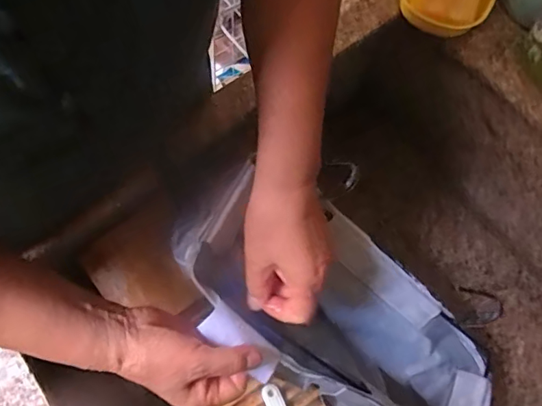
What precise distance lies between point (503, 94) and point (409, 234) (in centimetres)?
24.5

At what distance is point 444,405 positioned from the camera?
1.874 feet

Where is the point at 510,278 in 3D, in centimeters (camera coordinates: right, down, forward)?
(31.8, 10.4, 70.4)

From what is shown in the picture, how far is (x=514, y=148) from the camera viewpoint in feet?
1.931

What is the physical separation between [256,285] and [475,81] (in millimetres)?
349

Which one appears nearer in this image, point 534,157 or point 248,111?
point 248,111

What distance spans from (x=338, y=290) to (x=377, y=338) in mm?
81

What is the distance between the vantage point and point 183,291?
0.543m

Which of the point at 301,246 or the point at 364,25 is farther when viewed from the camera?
the point at 364,25

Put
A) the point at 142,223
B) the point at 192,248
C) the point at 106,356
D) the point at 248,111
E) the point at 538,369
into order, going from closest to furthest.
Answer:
the point at 106,356
the point at 192,248
the point at 248,111
the point at 142,223
the point at 538,369

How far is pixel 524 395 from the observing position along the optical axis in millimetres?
640

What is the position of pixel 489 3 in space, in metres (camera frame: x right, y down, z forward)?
(0.225, -0.209, 0.547)

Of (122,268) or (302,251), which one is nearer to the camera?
(302,251)

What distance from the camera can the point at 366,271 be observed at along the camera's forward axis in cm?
51.3

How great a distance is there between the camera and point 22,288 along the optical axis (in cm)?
33.8

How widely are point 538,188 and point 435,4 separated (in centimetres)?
24.3

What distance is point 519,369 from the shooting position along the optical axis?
0.657 metres

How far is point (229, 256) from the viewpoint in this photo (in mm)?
478

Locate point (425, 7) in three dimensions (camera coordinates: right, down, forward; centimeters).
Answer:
(15.6, -20.2, 53.3)

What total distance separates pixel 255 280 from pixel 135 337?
0.356 ft

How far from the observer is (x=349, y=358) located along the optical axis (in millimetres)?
577

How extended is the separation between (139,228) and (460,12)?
1.332 feet

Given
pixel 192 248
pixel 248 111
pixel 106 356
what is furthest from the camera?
pixel 248 111
